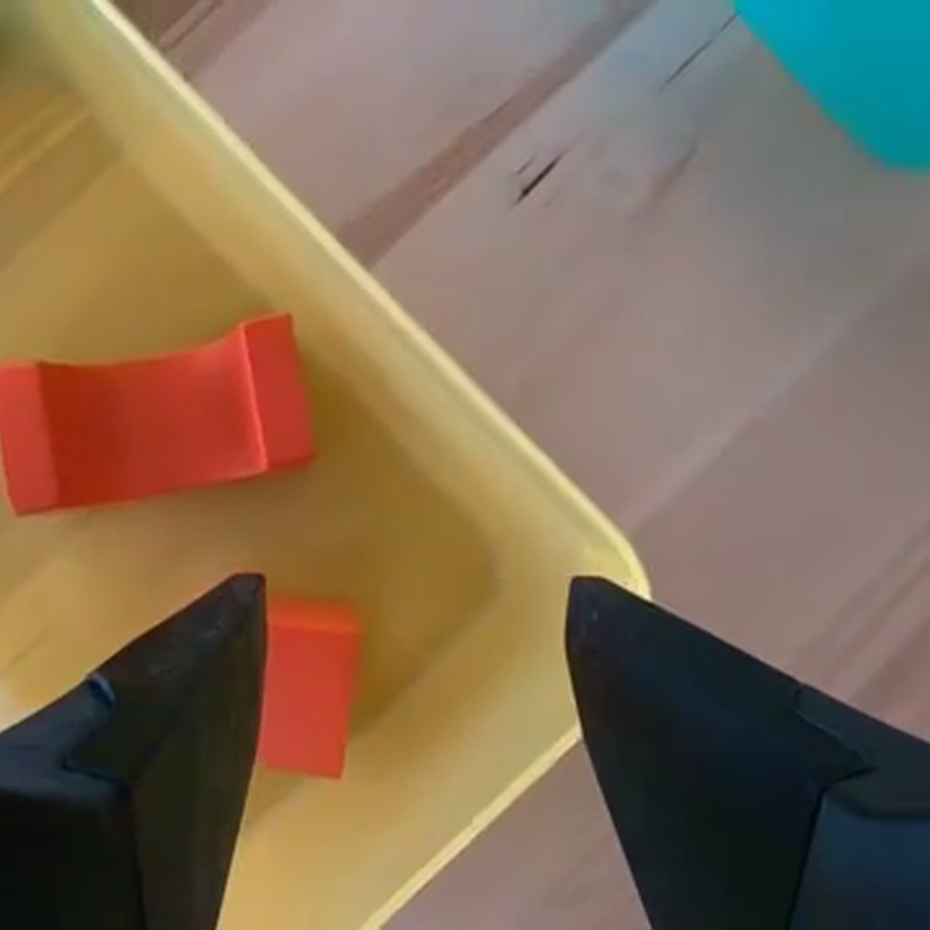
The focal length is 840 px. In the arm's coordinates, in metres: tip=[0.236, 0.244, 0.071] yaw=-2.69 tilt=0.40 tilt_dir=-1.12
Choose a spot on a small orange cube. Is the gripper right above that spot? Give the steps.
Small orange cube: pixel (311, 672)
Where the gripper would land: (400, 574)
Error right in the image ≈ -0.019 m
Error up in the image ≈ -0.016 m
Image right, in the arm's axes = (cos(yaw), sin(yaw)) = (cos(-2.69), sin(-2.69)) = (-0.900, -0.436)
Image up, in the arm's axes = (-sin(yaw), cos(yaw)) = (0.436, -0.900)
Move = error right × image right + error up × image up = -0.019 × (-0.900, -0.436) + (-0.016) × (0.436, -0.900) = (0.010, 0.023) m
Goal = tip + move = (0.236, 0.244) + (0.010, 0.023) = (0.246, 0.267) m
Distance to move = √(0.010² + 0.023²) = 0.025 m
Lined up (within 0.02 m)? 0.025 ≥ 0.02, so no
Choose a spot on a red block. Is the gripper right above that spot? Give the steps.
Red block: pixel (145, 427)
Where the gripper would land: (400, 574)
Error right in the image ≈ -0.052 m
Error up in the image ≈ 0.032 m
Image right, in the arm's axes = (cos(yaw), sin(yaw)) = (cos(-2.69), sin(-2.69)) = (-0.900, -0.436)
Image up, in the arm's axes = (-sin(yaw), cos(yaw)) = (0.436, -0.900)
Move = error right × image right + error up × image up = -0.052 × (-0.900, -0.436) + 0.032 × (0.436, -0.900) = (0.061, -0.006) m
Goal = tip + move = (0.236, 0.244) + (0.061, -0.006) = (0.297, 0.238) m
Distance to move = √(0.061² + (-0.006)²) = 0.061 m
Lined up (within 0.02 m)? 0.061 ≥ 0.02, so no
